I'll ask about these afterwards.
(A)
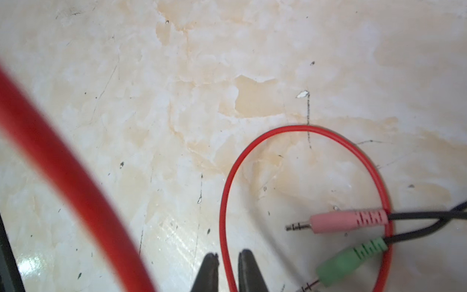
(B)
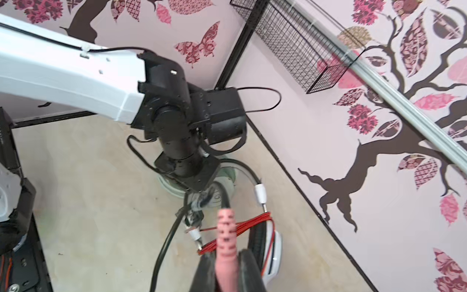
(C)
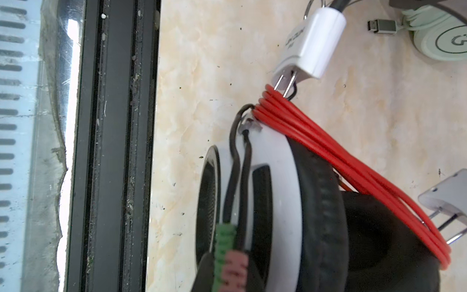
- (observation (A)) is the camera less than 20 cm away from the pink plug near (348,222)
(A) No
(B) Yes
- (B) Yes
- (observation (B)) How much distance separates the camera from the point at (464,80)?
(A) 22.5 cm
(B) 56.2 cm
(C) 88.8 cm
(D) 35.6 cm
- (B) 56.2 cm
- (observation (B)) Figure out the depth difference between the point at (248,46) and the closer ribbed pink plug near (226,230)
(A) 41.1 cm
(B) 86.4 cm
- (B) 86.4 cm
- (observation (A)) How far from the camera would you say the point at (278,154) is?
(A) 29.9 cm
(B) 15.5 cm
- (B) 15.5 cm
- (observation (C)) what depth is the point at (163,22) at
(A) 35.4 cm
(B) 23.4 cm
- (B) 23.4 cm
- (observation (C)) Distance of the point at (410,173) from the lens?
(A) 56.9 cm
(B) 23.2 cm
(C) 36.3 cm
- (C) 36.3 cm
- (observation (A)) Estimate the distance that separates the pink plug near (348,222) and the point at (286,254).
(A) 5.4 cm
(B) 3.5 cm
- (B) 3.5 cm
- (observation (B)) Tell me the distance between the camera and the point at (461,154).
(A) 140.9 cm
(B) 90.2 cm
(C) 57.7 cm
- (C) 57.7 cm
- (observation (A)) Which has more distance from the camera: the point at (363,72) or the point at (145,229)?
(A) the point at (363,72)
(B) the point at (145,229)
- (B) the point at (145,229)
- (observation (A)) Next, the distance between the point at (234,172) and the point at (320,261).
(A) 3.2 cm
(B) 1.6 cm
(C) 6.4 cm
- (C) 6.4 cm
